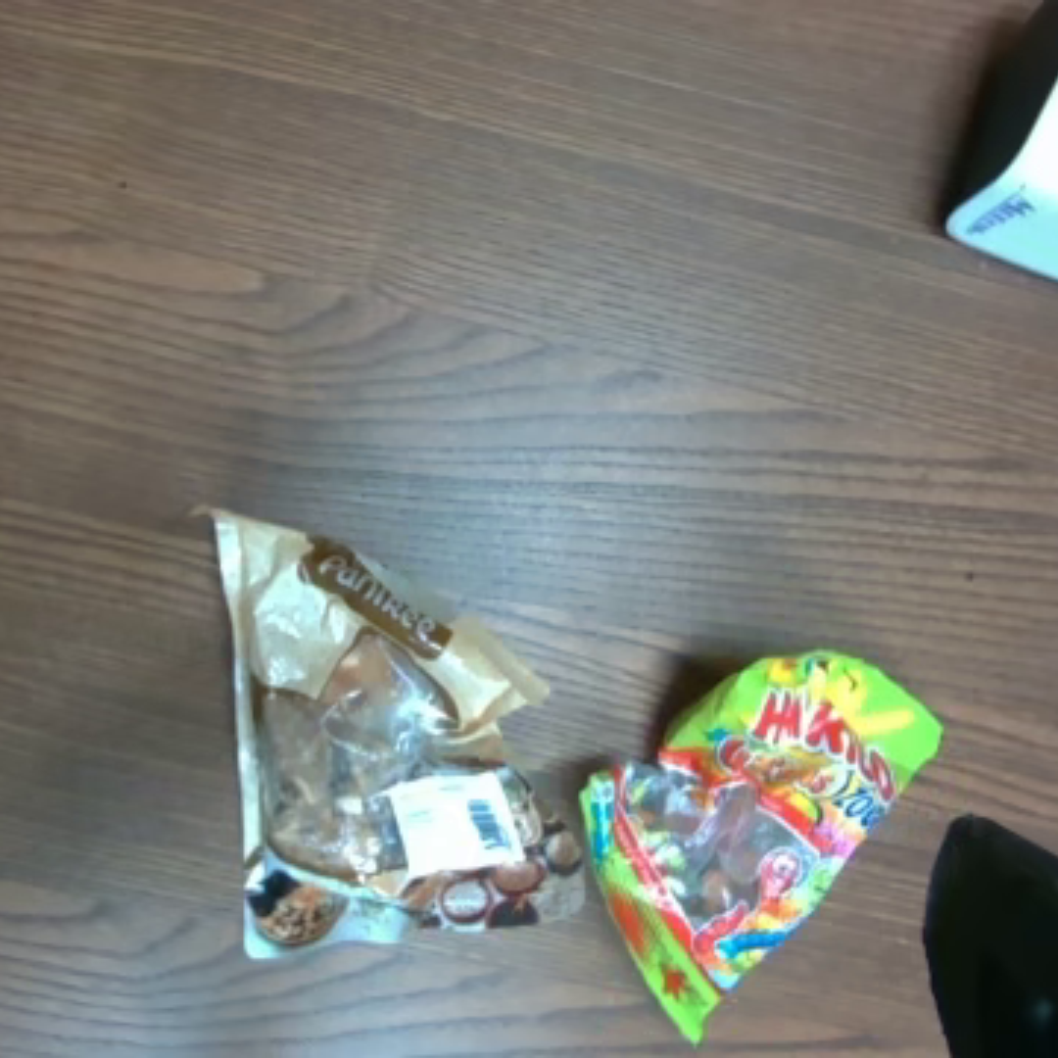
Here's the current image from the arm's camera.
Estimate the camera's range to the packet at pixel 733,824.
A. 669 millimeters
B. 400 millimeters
B
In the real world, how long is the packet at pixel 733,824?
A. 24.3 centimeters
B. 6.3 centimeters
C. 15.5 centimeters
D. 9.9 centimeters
C
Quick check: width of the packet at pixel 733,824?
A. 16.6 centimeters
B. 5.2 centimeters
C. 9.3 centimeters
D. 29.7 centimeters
C
